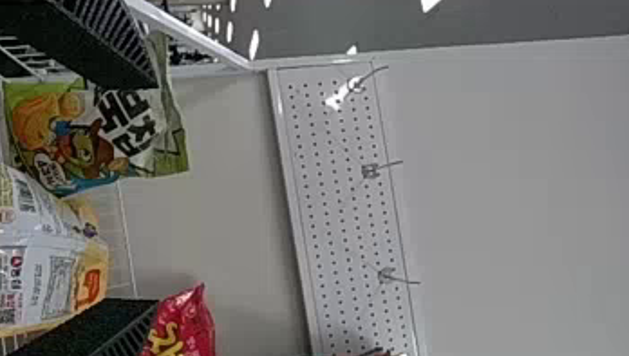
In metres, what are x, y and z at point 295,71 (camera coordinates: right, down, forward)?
(-0.032, -0.173, 0.643)

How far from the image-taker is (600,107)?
2.564ft

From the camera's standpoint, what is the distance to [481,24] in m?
2.268

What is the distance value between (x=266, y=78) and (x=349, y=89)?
0.460ft

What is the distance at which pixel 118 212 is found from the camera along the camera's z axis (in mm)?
574

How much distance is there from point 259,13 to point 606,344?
204.7 centimetres

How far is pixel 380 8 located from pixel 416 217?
77.48 inches

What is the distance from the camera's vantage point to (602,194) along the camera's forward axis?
0.765m

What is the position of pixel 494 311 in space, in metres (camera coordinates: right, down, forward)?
(0.319, 0.238, 0.698)

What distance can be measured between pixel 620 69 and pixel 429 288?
1.924ft

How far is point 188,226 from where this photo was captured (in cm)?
60.0

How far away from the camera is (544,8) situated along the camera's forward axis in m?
1.980

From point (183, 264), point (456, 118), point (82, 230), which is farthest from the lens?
point (456, 118)

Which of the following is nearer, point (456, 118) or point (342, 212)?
point (342, 212)

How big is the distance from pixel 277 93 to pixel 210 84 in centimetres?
10.6

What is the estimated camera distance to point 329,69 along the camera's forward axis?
659 mm

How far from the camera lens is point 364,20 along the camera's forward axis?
90.21 inches

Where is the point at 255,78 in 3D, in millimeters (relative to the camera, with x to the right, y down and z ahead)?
(-96, -161, 637)

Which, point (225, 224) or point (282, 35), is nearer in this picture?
point (225, 224)

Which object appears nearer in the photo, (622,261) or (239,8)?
(622,261)

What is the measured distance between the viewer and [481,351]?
2.254 ft

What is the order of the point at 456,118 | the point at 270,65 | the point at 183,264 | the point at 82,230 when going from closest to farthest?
the point at 82,230 → the point at 183,264 → the point at 270,65 → the point at 456,118

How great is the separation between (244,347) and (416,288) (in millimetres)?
301
